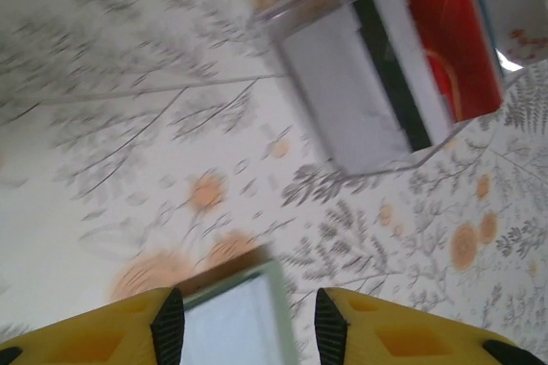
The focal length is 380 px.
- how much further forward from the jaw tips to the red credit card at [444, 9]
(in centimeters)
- That'd be 12.5 centimeters.
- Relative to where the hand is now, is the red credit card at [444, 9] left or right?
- It's right for the red credit card at [444, 9].
